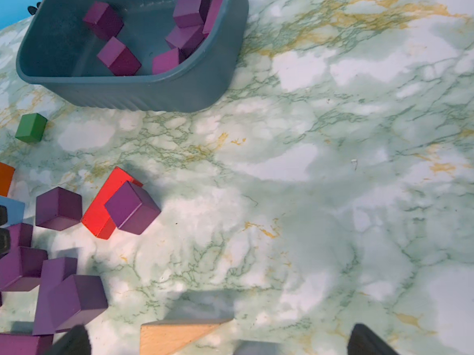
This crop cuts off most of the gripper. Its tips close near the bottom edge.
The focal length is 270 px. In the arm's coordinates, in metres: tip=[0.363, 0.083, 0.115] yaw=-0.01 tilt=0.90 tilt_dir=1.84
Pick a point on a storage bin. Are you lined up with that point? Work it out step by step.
Storage bin: at (166, 94)
Where the gripper would land if lowered straight down: (261, 323)
Gap right in the picture ≈ -0.062 m
Gap up in the picture ≈ 0.164 m
Picture right, in the arm's axes = (cos(yaw), sin(yaw)) = (cos(-0.01), sin(-0.01)) = (1.000, -0.010)
Picture up, in the arm's axes = (-sin(yaw), cos(yaw)) = (0.010, 1.000)
Move = gap right × picture right + gap up × picture up = -0.062 × (1.000, -0.010) + 0.164 × (0.010, 1.000) = (-0.060, 0.165) m
Goal = tip + move = (0.363, 0.083) + (-0.060, 0.165) = (0.303, 0.248) m
Distance to move = √((-0.060)² + 0.165²) = 0.176 m
Lined up (within 0.02 m)? 0.176 ≥ 0.02, so no
